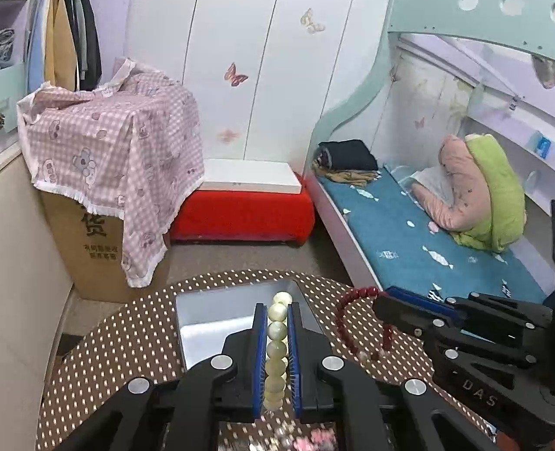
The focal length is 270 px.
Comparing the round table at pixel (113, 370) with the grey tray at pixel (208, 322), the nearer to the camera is the round table.
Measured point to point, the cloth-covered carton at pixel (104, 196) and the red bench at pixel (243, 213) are 776 millimetres apart.
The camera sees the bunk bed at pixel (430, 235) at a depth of 1188 millimetres.
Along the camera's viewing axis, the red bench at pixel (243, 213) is 1379 millimetres out.
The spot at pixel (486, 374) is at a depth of 78 millimetres.
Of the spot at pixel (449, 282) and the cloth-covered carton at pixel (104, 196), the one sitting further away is the spot at pixel (449, 282).
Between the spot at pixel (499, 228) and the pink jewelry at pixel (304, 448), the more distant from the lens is the spot at pixel (499, 228).
